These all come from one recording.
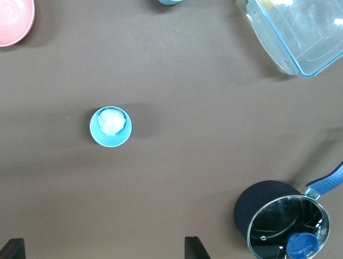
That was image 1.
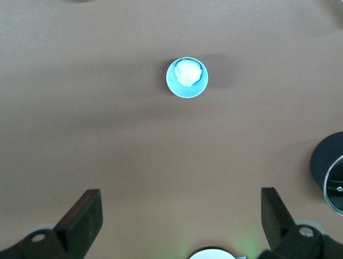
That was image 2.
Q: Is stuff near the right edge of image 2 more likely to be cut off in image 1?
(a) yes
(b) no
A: b
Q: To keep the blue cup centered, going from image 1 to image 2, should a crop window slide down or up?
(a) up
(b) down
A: a
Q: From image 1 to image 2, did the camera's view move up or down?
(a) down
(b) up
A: a
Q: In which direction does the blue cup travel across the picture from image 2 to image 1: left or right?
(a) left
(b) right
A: a
